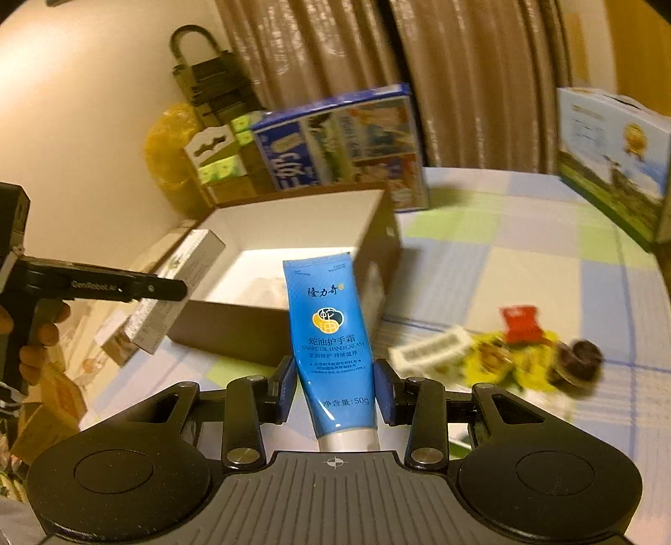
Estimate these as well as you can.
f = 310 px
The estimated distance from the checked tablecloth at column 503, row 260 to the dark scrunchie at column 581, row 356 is 0.200 m.
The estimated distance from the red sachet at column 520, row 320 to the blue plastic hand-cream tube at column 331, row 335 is 0.249 m.
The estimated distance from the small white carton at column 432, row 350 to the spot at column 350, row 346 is 0.195 m.
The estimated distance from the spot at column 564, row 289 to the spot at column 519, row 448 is 0.380 m.
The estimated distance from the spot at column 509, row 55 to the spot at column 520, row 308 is 1.322 m.
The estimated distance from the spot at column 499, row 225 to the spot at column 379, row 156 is 0.231 m.
